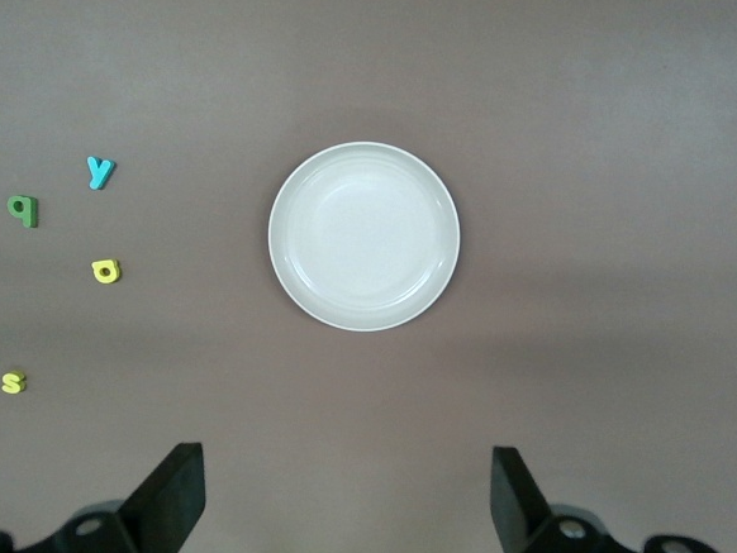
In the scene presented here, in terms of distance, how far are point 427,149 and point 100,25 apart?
0.346 metres

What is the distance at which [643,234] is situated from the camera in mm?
526

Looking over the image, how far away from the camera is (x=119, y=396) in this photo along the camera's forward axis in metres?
0.582

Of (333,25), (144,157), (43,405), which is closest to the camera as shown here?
(333,25)

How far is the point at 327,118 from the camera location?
505 millimetres

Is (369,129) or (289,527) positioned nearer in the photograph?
(369,129)

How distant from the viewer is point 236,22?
48.5 cm

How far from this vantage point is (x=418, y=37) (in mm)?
486

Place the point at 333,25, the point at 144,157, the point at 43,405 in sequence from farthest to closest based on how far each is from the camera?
1. the point at 43,405
2. the point at 144,157
3. the point at 333,25

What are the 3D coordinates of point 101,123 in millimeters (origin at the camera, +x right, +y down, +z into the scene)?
(-274, -158, 510)

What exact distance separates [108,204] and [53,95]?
11.7cm

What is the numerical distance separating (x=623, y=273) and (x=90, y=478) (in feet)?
2.231

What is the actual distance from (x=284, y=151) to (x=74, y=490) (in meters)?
0.493

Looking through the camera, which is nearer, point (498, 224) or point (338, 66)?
point (338, 66)

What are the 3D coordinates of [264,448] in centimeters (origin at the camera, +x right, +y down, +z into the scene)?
(-12.6, 20.8, 59.4)

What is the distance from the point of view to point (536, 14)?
478 millimetres

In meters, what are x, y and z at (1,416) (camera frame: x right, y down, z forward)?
(-0.435, 0.167, 0.590)

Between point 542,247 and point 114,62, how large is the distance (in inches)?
18.99

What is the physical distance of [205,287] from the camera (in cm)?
54.9

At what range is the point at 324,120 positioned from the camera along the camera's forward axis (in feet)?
1.659

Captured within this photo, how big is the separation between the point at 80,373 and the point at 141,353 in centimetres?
7.8

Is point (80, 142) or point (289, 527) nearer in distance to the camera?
point (80, 142)

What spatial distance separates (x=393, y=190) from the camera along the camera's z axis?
0.515 meters
